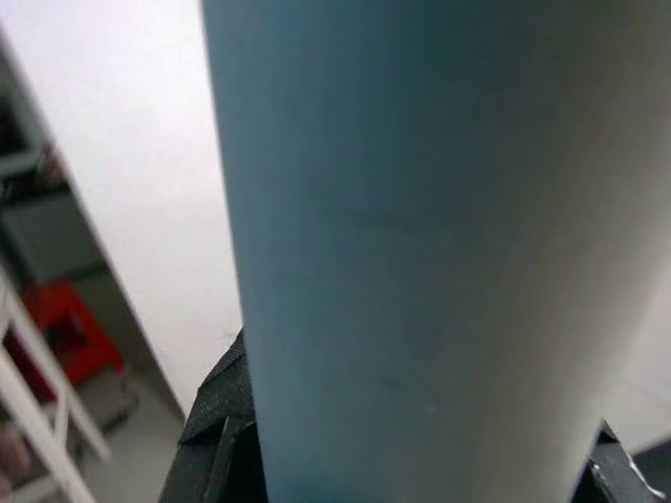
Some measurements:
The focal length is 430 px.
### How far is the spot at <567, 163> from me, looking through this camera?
5 cm

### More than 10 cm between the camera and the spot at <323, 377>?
no

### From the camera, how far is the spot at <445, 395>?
6 cm

